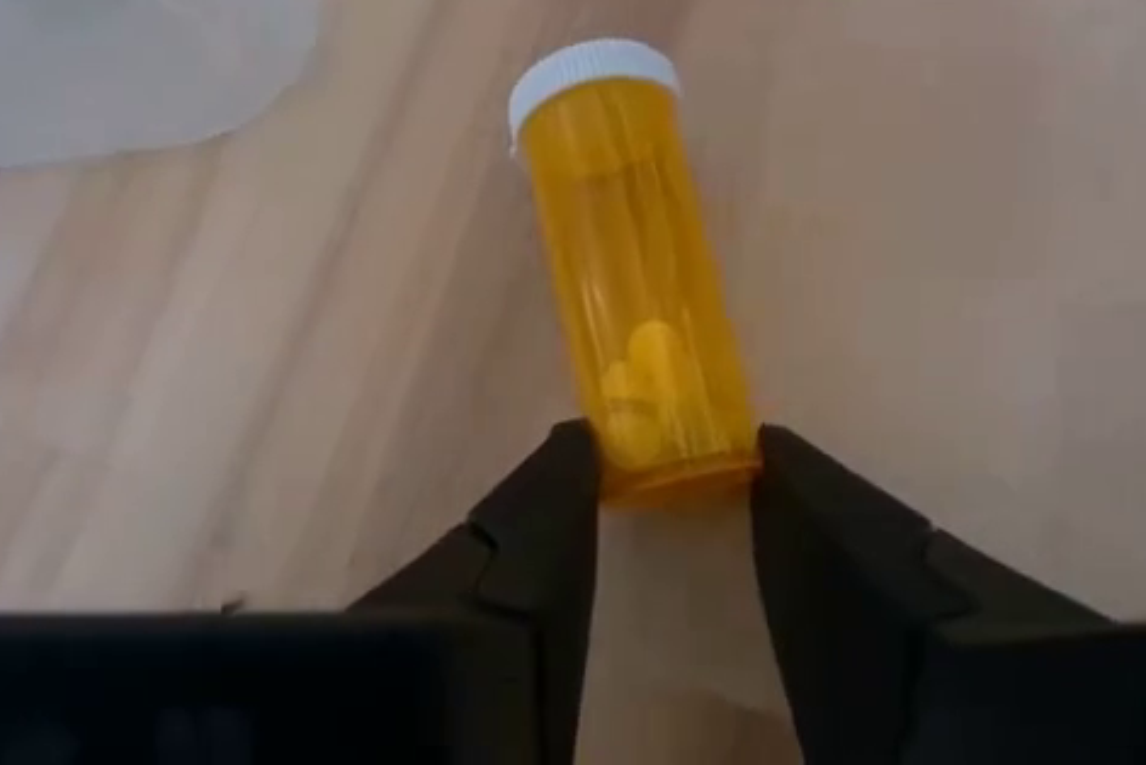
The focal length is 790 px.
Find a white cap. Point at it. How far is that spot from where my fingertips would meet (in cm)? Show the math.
Where the fingertips would meet: at (687, 471), depth ≈ 11.0 cm
White cap: at (600, 59), depth ≈ 11.3 cm
Forward = object depth - fingertip depth = 11.3 - 11.0 = 0.3 cm
Right of the fingertips ≈ -1.2 cm
Down from the fingertips ≈ -5.9 cm
Distance = √(forward² + right² + down²) = √(0.3² + (-1.2)² + (-5.9)²) = 6.0 cm
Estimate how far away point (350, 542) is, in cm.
13.0
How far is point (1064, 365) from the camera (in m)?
0.116
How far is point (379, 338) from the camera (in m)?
0.141
